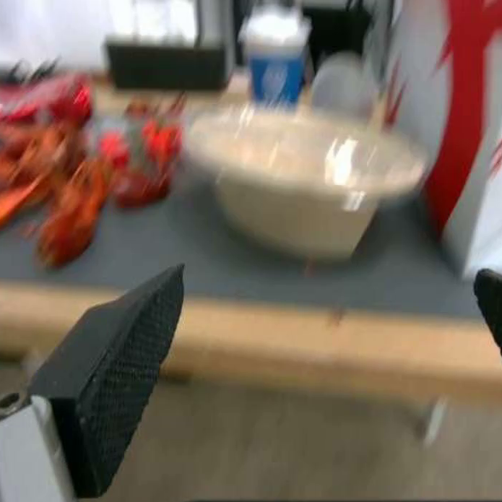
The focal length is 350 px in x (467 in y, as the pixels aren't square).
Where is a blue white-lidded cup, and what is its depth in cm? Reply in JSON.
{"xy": [274, 35], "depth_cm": 43.3}
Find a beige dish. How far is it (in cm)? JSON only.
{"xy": [308, 193], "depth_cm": 23.8}
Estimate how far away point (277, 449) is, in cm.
103.4
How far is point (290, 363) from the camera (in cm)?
22.3
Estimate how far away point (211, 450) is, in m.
1.019
